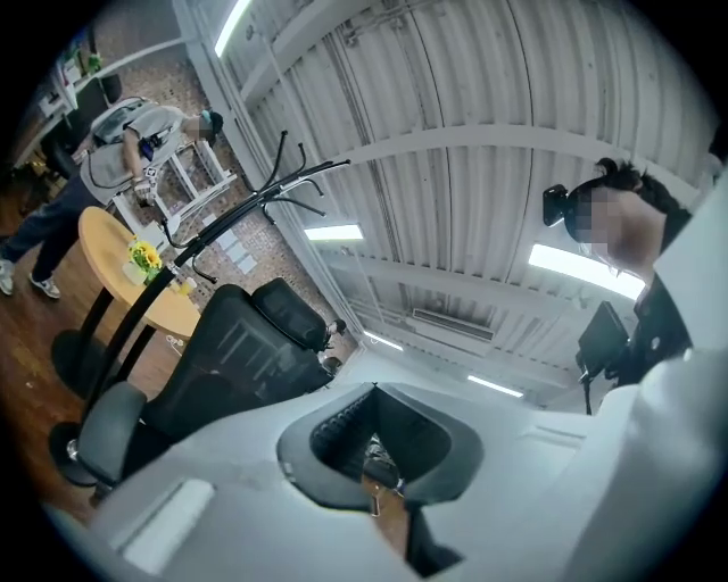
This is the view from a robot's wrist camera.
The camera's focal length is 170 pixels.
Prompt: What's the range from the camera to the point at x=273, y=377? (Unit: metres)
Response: 0.547 metres

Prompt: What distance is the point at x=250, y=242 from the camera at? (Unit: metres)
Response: 2.462 metres

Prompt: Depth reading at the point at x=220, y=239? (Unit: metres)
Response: 2.058 metres

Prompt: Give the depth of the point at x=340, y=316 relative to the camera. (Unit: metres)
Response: 4.223 metres

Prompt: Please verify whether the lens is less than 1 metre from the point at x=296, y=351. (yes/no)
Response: Yes

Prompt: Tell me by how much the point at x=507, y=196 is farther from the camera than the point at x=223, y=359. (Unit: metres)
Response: 0.766 metres

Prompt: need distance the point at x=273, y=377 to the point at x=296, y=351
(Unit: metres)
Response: 0.134 metres

